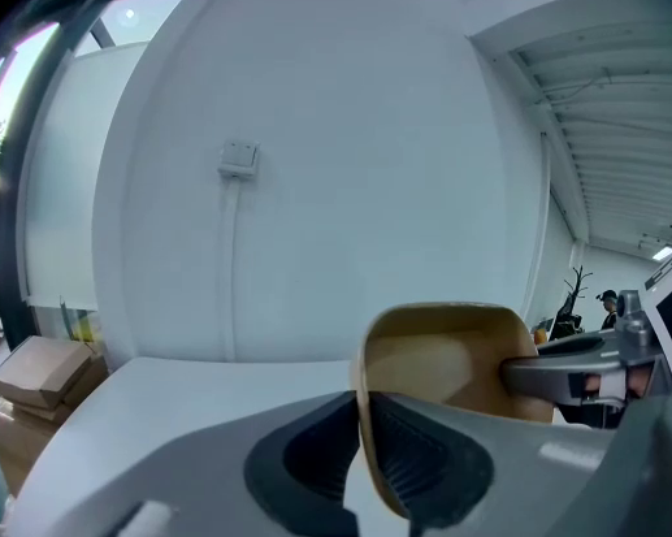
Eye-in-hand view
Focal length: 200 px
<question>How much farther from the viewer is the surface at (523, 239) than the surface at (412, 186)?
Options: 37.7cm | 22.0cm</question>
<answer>37.7cm</answer>
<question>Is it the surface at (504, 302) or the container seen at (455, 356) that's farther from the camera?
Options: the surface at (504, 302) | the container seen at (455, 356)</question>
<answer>the surface at (504, 302)</answer>
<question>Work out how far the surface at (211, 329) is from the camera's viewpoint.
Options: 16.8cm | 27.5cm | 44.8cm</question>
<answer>44.8cm</answer>
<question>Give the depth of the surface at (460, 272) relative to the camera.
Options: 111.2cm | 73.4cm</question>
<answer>73.4cm</answer>
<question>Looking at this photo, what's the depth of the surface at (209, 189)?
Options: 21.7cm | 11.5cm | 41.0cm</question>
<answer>41.0cm</answer>
